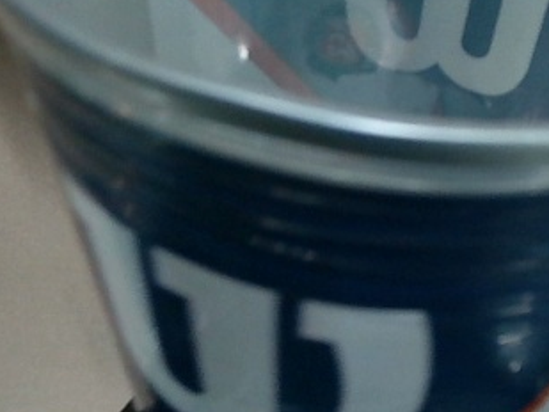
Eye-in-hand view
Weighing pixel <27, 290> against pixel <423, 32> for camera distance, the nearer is pixel <423, 32>.
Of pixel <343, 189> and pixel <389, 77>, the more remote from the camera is pixel <389, 77>.
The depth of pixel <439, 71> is 12.0 cm.
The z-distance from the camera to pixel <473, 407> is 11.3 cm.
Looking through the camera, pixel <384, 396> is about 10.7 cm away.
